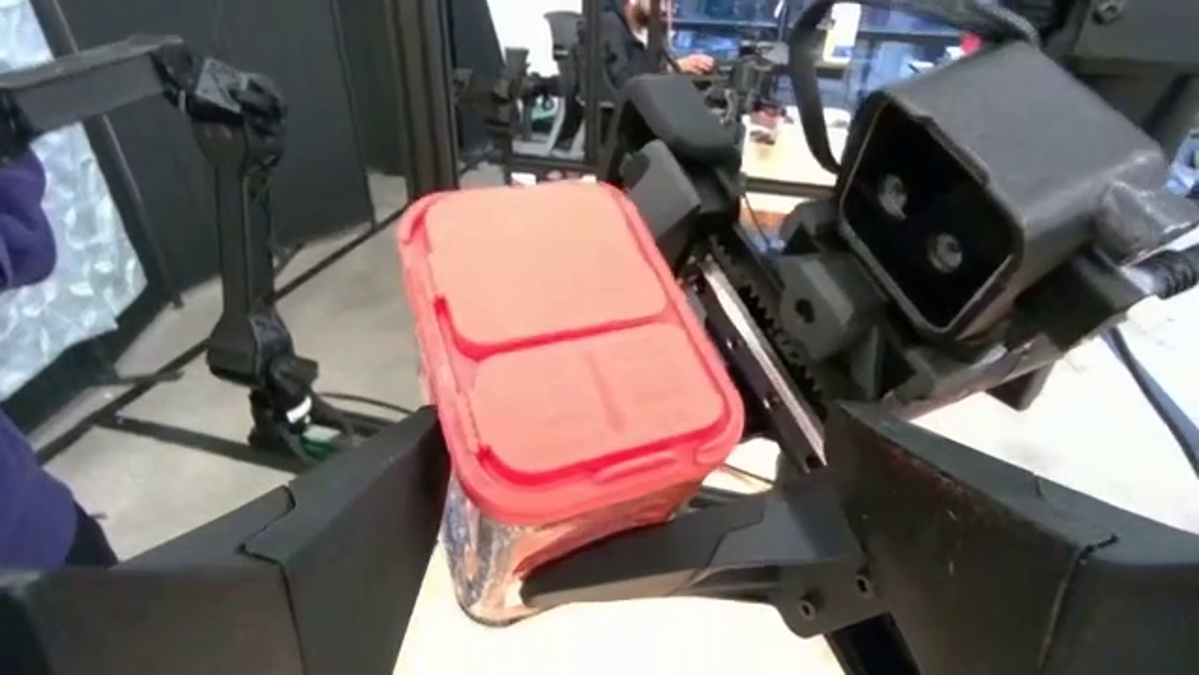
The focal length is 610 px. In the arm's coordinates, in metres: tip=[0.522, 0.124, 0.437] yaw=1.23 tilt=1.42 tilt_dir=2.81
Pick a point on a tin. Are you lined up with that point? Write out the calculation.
Tin: pixel (561, 375)
Where the gripper would land if it went straight down: (654, 439)
Offset right in the image ≈ -0.014 m
Offset up in the image ≈ -0.014 m (as if seen from straight overhead; perspective puts the point's pixel above the landing spot)
Image right, in the arm's axes = (cos(yaw), sin(yaw)) = (cos(1.23), sin(1.23)) = (0.334, 0.942)
Image up, in the arm's axes = (-sin(yaw), cos(yaw)) = (-0.942, 0.334)
Move = offset right × image right + offset up × image up = -0.014 × (0.334, 0.942) + (-0.014) × (-0.942, 0.334) = (0.009, -0.018) m
New position = tip + move = (0.522, 0.124) + (0.009, -0.018) = (0.531, 0.106) m
Length of the move = √(0.009² + (-0.018)²) = 0.02012 m
Lined up (within 0.02 m)? 0.02012 ≥ 0.02, so no
